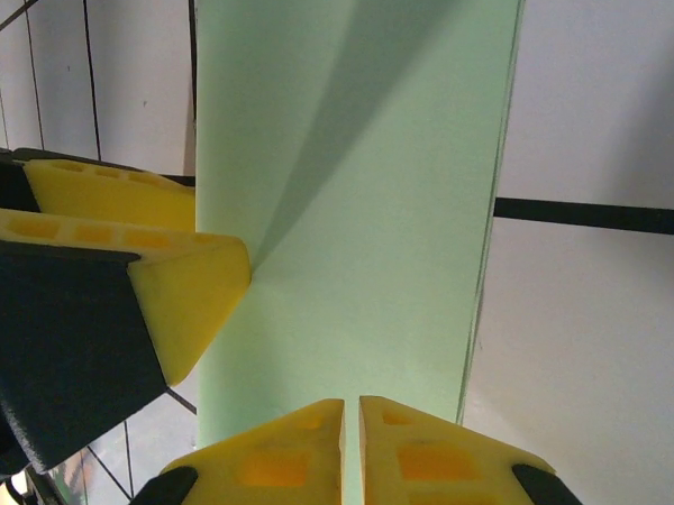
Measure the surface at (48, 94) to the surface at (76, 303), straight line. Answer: about 24.4 centimetres
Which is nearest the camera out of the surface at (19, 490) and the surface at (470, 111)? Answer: the surface at (470, 111)
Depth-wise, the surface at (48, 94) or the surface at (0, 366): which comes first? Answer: the surface at (0, 366)
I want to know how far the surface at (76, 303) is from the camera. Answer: about 9.1 centimetres
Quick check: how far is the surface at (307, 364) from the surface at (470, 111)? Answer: about 8.5 centimetres
